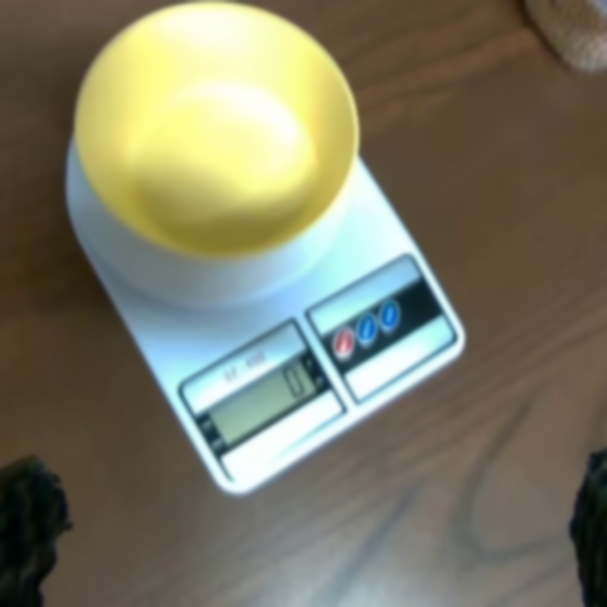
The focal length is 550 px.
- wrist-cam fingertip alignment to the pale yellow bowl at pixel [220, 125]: Left: 5 centimetres and up: 3 centimetres.
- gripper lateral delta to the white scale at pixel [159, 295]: Left: 8 centimetres.
